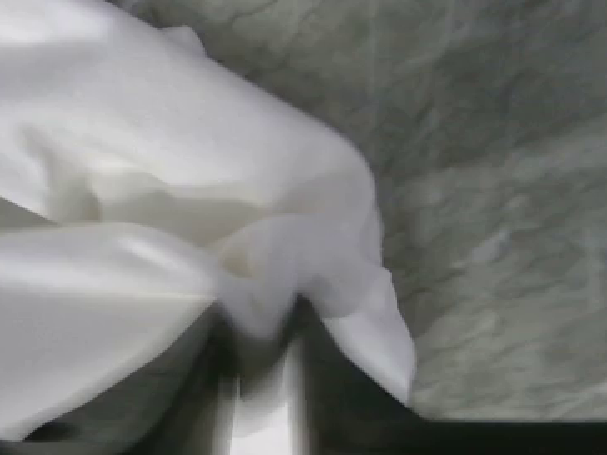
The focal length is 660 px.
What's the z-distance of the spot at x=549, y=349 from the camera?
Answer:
195 mm
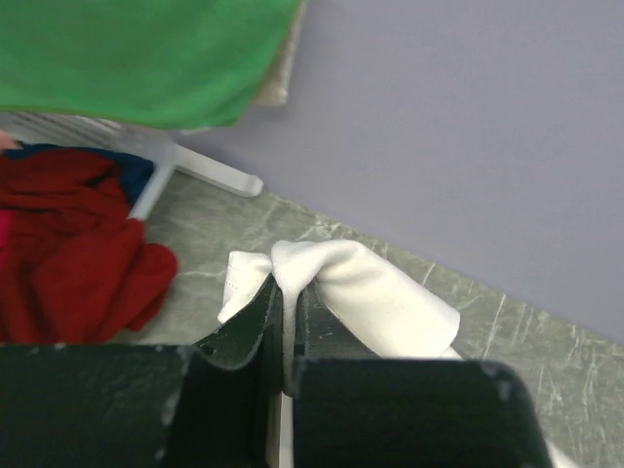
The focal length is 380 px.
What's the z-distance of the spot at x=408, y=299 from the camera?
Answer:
158 mm
